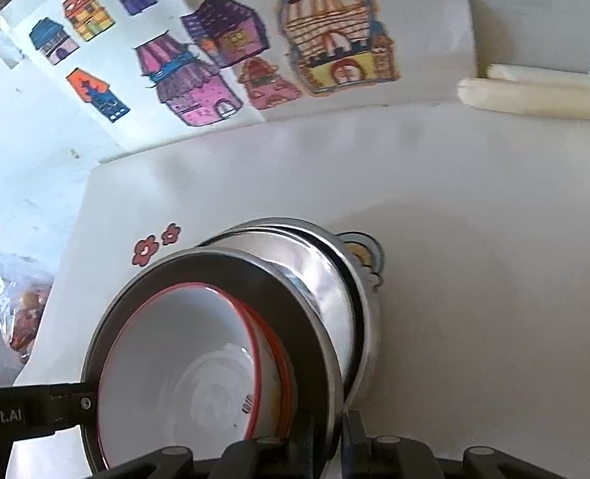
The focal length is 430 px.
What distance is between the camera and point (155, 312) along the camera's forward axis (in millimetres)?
164

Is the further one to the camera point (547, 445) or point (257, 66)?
point (257, 66)

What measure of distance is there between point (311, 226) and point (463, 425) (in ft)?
0.484

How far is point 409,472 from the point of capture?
0.239 feet

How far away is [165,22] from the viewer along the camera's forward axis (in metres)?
0.309

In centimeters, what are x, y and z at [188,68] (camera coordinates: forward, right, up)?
(35.5, -9.5, 15.4)

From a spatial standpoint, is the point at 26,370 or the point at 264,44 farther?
the point at 26,370

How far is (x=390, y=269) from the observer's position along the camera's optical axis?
0.266 meters

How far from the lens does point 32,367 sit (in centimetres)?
38.7

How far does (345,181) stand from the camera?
317 millimetres

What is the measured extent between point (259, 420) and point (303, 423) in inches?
0.52

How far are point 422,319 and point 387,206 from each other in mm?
86

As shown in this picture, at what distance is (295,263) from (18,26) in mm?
350

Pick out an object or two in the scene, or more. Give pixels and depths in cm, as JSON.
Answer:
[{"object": "white bowls", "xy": [192, 374], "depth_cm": 16.4}]

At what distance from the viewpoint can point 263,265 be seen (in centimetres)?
14.9

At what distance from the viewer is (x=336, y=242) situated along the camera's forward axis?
0.838ft

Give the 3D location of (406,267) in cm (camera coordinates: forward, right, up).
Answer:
(26.2, 6.9, -1.6)

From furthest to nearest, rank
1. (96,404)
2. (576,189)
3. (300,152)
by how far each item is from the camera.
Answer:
1. (300,152)
2. (576,189)
3. (96,404)
